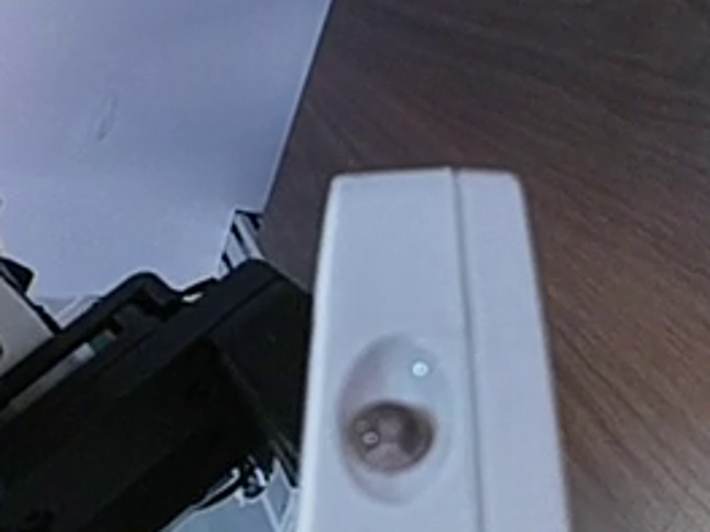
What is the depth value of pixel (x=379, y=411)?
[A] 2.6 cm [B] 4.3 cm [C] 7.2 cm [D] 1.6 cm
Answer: [C]
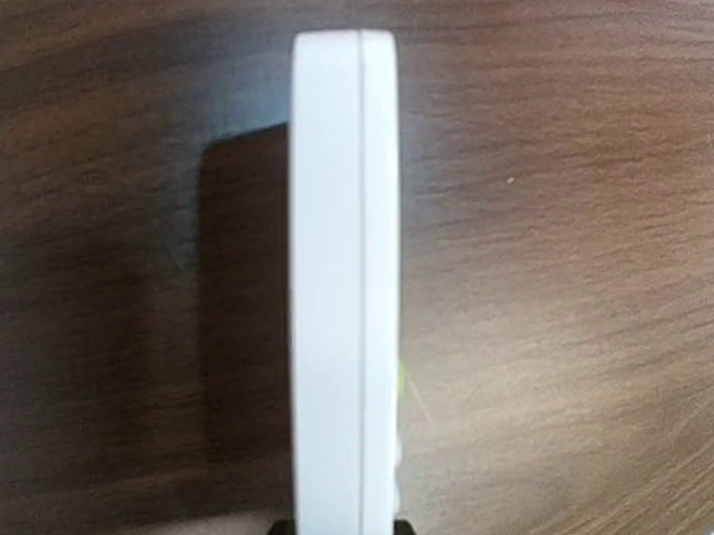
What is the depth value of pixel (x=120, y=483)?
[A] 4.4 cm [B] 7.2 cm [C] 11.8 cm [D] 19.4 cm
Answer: [C]
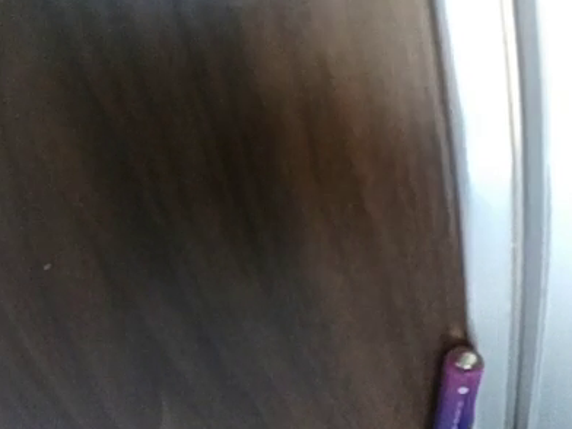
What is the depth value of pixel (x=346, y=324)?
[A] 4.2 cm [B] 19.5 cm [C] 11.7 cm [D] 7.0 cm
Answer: [C]
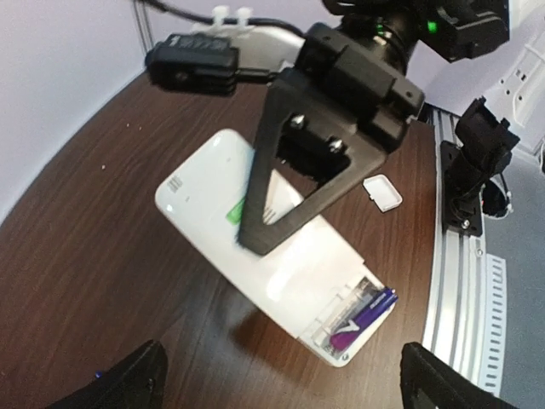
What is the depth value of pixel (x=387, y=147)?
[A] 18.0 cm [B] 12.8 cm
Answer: [B]
